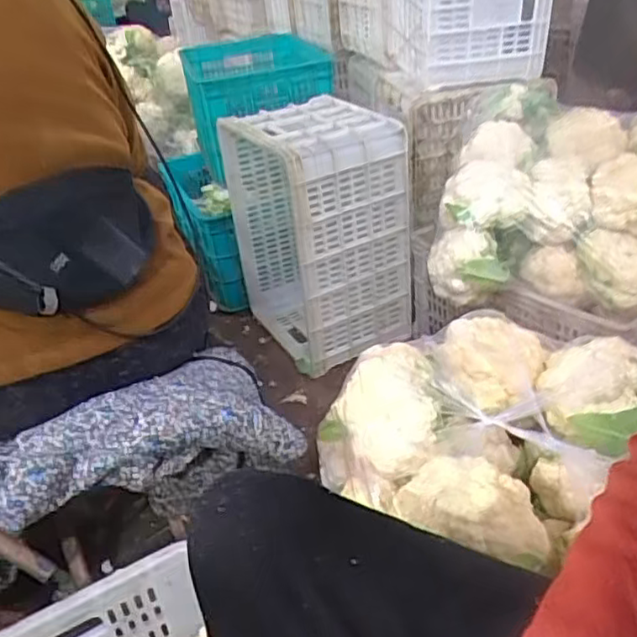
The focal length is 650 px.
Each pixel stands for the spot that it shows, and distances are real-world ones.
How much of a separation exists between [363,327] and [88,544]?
26.89 inches

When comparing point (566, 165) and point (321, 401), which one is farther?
point (321, 401)

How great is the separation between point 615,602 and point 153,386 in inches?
24.44

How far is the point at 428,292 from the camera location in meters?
1.383

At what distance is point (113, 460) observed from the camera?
72.4 centimetres

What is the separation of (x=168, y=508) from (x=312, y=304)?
50.3 centimetres

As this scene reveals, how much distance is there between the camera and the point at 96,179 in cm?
75.5

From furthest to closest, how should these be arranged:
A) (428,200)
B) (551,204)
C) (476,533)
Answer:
(428,200) > (551,204) > (476,533)

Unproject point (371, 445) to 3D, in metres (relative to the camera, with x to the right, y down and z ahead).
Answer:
(0.063, 0.150, 0.765)

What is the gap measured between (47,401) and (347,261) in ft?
2.246

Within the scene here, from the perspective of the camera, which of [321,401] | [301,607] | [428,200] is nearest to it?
[301,607]

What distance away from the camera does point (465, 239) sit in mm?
1112

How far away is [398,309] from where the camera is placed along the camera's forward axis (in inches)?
56.26

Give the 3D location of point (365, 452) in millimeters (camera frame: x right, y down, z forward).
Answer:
(57, 162, 781)

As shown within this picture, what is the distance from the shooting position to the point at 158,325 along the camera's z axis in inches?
32.53

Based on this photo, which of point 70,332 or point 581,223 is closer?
point 70,332

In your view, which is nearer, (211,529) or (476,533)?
(211,529)

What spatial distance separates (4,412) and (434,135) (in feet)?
3.375

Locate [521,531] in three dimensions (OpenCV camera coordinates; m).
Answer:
(0.201, 0.211, 0.641)

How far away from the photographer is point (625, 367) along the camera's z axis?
770mm

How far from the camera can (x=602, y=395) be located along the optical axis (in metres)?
0.759

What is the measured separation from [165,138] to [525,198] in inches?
60.68

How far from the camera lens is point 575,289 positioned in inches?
45.76
